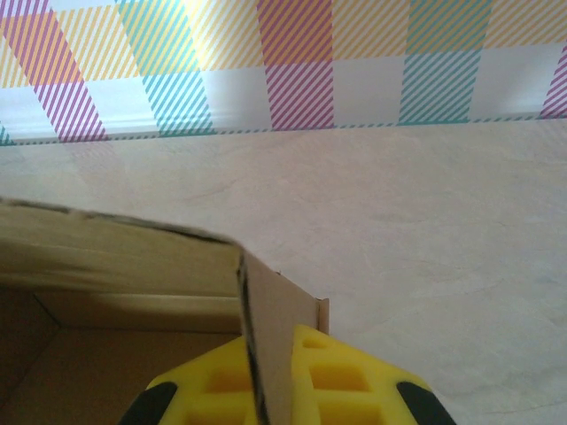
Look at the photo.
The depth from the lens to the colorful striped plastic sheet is 483 mm.
